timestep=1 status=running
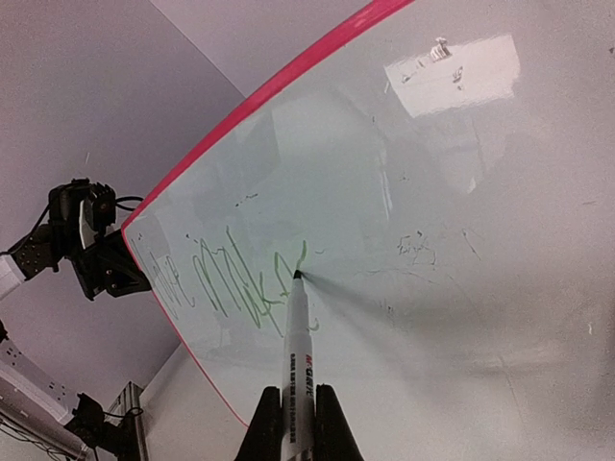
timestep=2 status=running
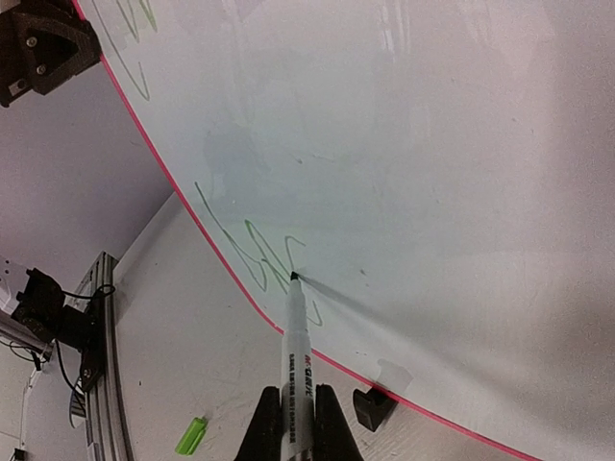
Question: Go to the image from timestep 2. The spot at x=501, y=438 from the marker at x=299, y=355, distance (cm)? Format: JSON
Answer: {"answer_cm": 10.9}

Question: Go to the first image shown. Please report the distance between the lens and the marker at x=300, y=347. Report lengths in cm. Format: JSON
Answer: {"answer_cm": 10.8}

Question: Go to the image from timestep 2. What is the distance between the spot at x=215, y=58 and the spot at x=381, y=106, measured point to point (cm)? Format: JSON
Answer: {"answer_cm": 5.3}

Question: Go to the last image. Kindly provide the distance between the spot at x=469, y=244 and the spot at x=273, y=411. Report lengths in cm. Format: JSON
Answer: {"answer_cm": 6.3}

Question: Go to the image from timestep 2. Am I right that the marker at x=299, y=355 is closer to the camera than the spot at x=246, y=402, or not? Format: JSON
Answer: {"answer": true}

